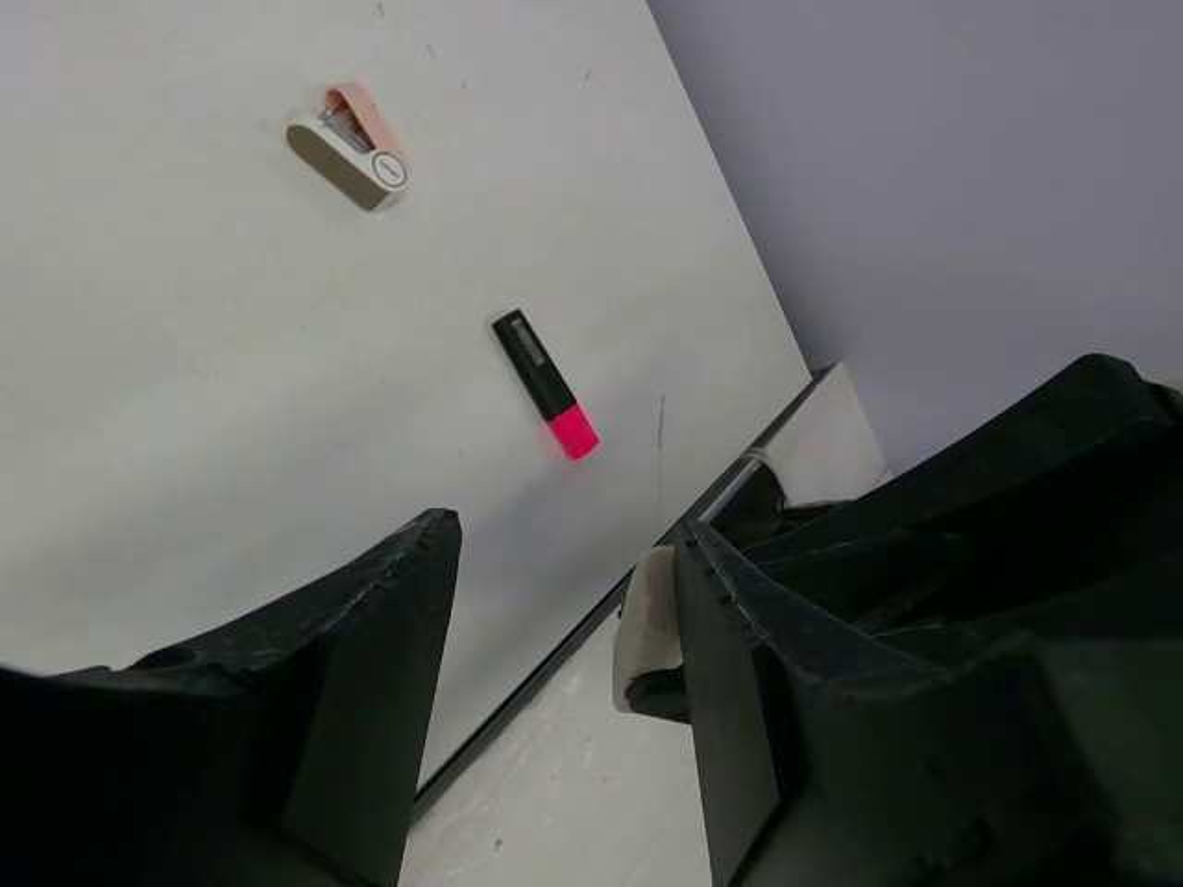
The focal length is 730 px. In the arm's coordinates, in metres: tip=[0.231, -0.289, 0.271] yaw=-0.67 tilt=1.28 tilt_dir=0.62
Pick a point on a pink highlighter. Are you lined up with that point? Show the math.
Pink highlighter: at (520, 340)
Spot straight below the gripper: (203, 600)
Error right in the picture ≈ 0.157 m
Error up in the picture ≈ 0.173 m
Picture right, in the arm's axes = (cos(yaw), sin(yaw)) = (cos(-0.67), sin(-0.67)) = (0.784, -0.621)
Picture up, in the arm's axes = (-sin(yaw), cos(yaw)) = (0.621, 0.784)
Move = error right × picture right + error up × picture up = 0.157 × (0.784, -0.621) + 0.173 × (0.621, 0.784) = (0.231, 0.038) m
New position = tip + move = (0.231, -0.289) + (0.231, 0.038) = (0.462, -0.251) m
Distance to move = √(0.231² + 0.038²) = 0.234 m
Lined up (within 0.02 m)? 0.234 ≥ 0.02, so no
